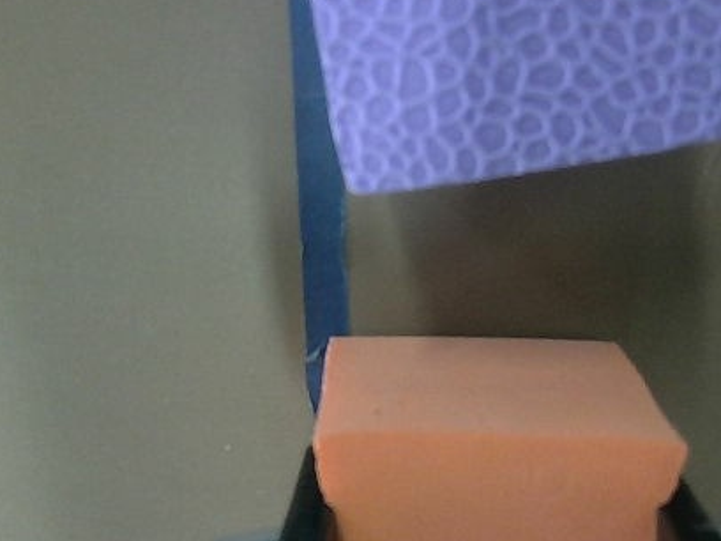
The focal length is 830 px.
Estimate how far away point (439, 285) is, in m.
0.184
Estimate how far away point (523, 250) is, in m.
0.182
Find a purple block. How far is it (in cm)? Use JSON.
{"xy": [523, 18], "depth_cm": 10.5}
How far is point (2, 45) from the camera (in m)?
0.173
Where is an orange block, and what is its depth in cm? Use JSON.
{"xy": [500, 472], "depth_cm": 13.3}
